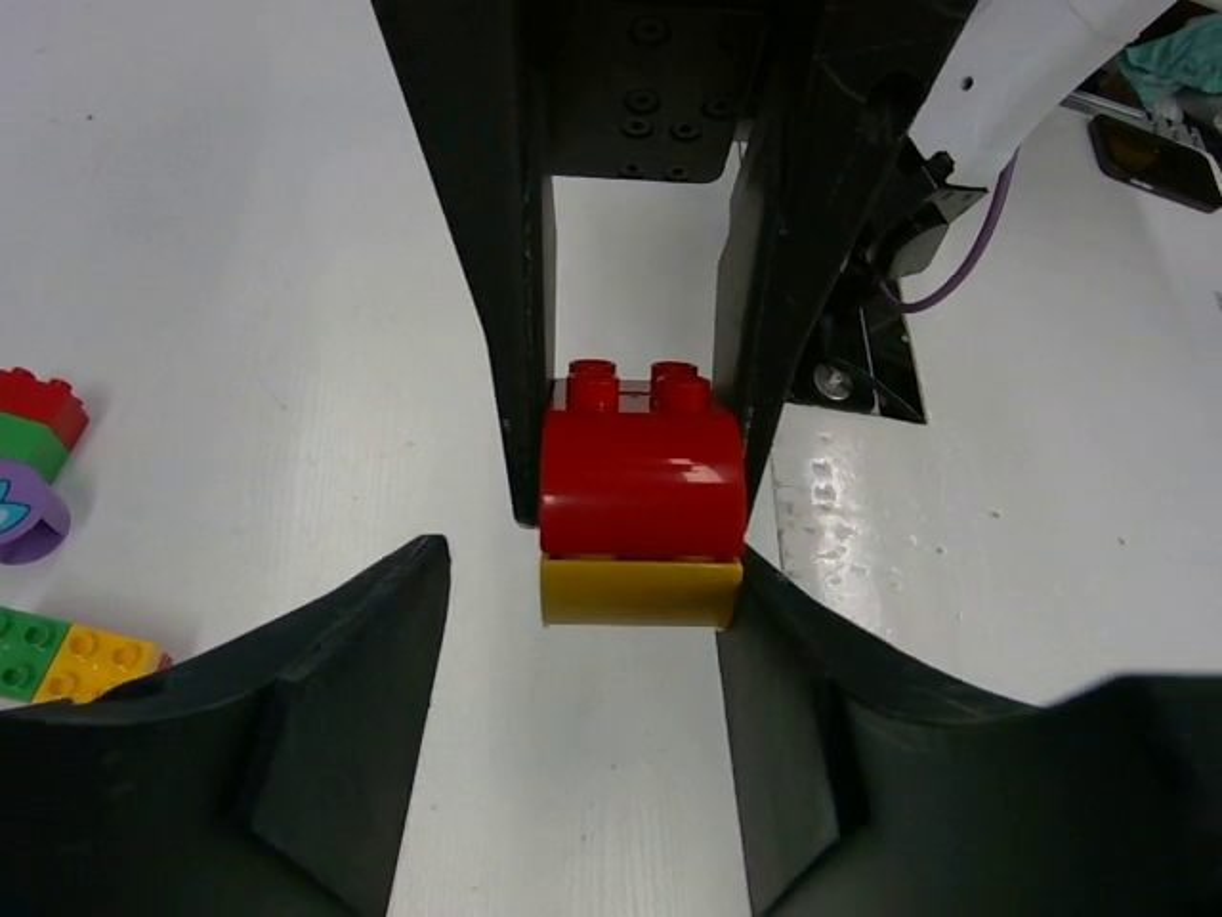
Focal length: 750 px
> Would a 5.6 cm gap between the fingers be wide enough for the red lego at (642,457)? (yes/no)
yes
> The joined orange-yellow studded plastic brick at (583,591) is the target. Does the green brick at (31,639) need to go farther from the camera or closer to it to reach it? Answer with one word.
closer
> For the green brick at (31,639) to end up horizontally centred in the image, which way sideways does it need to move?
right
> Relative to the yellow brick at (96,660), is the red lego at (642,457) farther from or closer to the camera?
closer
